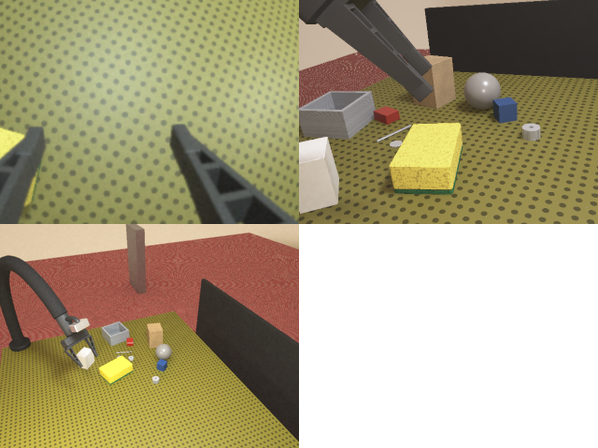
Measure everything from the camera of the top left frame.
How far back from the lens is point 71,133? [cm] 26.8 centimeters
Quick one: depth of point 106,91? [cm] 28.5 centimeters
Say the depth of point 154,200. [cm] 27.0 centimeters
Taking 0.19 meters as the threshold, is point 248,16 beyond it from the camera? yes
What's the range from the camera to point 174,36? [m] 0.316 meters
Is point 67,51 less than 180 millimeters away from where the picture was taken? no
